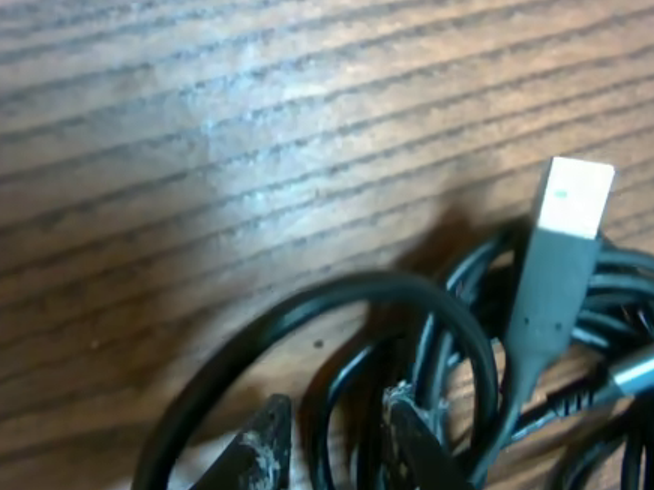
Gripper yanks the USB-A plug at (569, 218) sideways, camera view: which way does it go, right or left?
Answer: Left
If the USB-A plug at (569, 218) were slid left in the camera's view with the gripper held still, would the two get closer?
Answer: Yes
